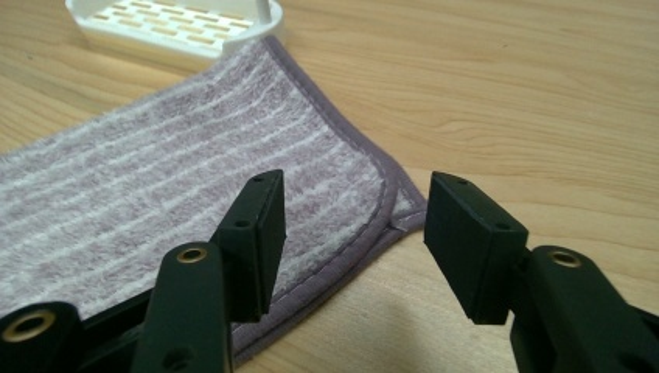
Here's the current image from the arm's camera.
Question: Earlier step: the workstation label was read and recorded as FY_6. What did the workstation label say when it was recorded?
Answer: The workstation label was recorded as FY_6.

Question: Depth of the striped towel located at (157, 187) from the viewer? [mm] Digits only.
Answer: 162

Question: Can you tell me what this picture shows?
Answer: A folded grey-purple towel with pale stripes lies on a light wooden surface, with a white slotted plastic holder behind it and a black gripper in front.

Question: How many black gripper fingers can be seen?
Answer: Two

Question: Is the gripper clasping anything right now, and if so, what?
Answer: No, its jaws are open and it isn't clasping anything.

